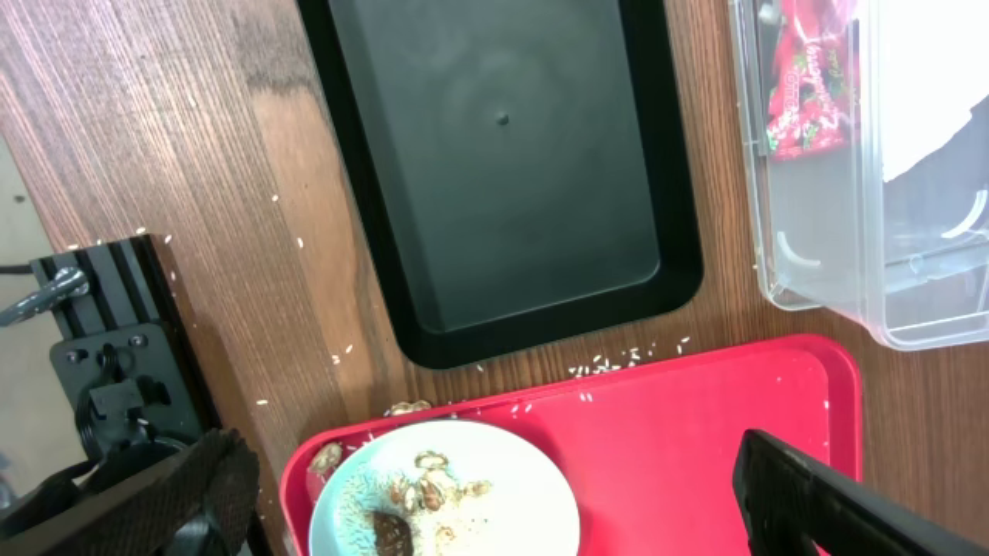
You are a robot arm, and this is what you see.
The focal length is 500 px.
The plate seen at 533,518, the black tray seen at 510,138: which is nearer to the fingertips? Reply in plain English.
Go with the black tray.

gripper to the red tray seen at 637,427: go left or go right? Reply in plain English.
Should be right.

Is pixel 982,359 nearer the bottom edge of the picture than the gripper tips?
No.

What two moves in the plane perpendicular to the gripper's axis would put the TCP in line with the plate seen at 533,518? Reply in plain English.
The in-plane displacement from the gripper axis to the plate seen at 533,518 amounts to 0.028 m to the right and 0.240 m down.

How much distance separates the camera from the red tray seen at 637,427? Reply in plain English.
The camera is 0.362 m from the red tray seen at 637,427.

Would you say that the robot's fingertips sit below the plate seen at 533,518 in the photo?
No.

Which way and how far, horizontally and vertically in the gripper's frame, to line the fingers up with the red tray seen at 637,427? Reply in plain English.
To line the gripper up with the red tray seen at 637,427 in its own frame, it should move 0.103 m to the right and 0.183 m down.

